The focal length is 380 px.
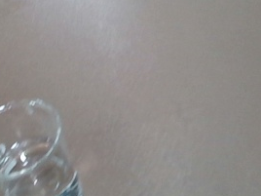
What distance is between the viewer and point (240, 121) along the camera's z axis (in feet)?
0.80

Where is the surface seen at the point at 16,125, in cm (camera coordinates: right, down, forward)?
(-6.2, 1.5, 20.0)

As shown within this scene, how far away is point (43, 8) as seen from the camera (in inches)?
14.64

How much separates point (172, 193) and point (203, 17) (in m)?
0.16

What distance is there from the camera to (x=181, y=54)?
0.962 feet

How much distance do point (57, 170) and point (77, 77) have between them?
11.7cm

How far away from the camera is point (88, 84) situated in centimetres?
28.3

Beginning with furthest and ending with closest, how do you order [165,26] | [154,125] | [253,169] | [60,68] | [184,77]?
[165,26] → [60,68] → [184,77] → [154,125] → [253,169]

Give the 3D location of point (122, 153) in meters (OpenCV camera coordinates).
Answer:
(-0.006, 0.034, 0.235)

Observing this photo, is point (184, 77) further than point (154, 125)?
Yes

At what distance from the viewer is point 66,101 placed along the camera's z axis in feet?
0.90

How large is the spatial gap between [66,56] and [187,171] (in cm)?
14.3

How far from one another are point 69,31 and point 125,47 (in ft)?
0.20

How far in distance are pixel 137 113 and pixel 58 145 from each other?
8.8 cm

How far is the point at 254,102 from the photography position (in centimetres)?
25.2

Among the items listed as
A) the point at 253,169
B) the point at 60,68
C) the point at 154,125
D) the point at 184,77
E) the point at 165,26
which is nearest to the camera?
the point at 253,169

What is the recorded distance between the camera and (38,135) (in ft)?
0.67

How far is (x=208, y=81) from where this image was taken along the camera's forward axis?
0.885 ft

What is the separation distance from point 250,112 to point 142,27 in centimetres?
12.0

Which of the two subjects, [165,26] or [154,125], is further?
[165,26]

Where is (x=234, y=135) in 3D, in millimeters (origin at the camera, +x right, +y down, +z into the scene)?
(59, 22, 236)

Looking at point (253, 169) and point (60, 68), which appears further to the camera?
point (60, 68)

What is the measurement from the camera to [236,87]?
263mm
